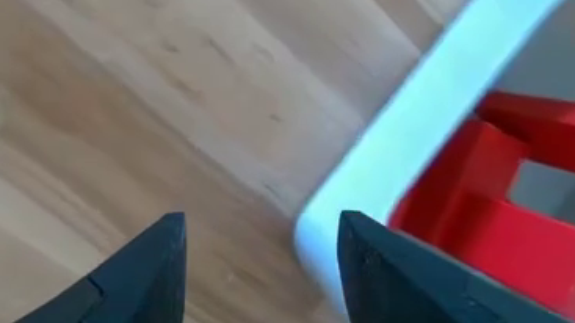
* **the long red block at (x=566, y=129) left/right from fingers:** right 5 in
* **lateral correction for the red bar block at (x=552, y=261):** right
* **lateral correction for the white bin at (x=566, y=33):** right
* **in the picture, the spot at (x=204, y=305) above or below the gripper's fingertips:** below
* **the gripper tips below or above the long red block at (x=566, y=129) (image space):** below
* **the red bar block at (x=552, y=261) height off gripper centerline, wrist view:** down 2 in
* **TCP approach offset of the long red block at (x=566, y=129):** 4 in
